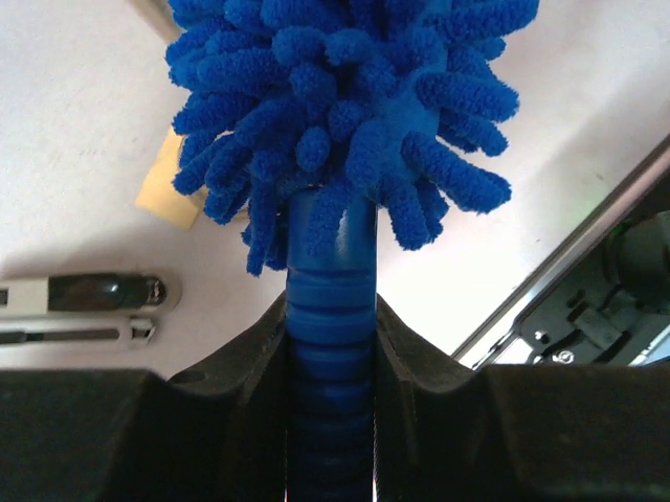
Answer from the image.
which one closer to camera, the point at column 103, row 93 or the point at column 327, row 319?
The point at column 327, row 319
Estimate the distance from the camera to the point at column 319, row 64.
About 9.4 cm
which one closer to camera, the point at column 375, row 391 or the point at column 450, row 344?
The point at column 375, row 391
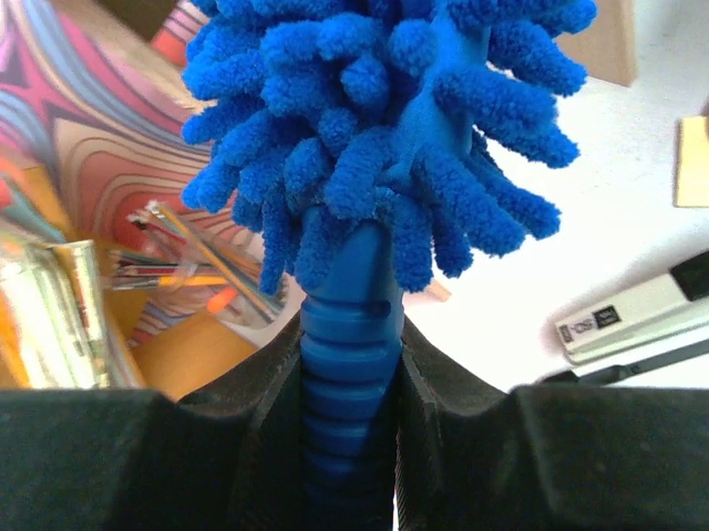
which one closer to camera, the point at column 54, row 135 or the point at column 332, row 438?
The point at column 332, row 438
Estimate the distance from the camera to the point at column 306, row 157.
About 8.6 cm
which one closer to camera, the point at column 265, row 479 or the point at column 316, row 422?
The point at column 265, row 479
